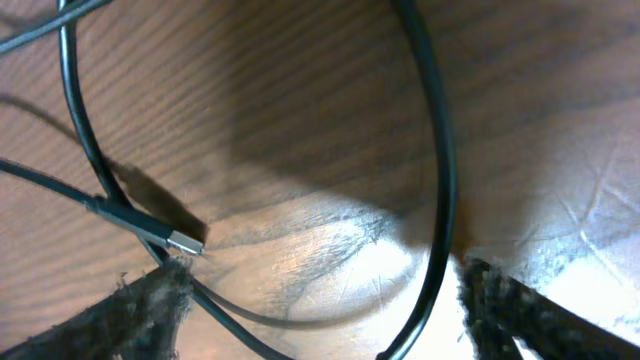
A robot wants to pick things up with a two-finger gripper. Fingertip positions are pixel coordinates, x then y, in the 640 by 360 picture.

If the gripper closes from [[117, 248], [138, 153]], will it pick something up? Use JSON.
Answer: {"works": true}

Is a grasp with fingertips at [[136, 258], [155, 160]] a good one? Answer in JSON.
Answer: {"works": true}

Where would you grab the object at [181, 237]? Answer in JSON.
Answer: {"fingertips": [[142, 242], [152, 184]]}

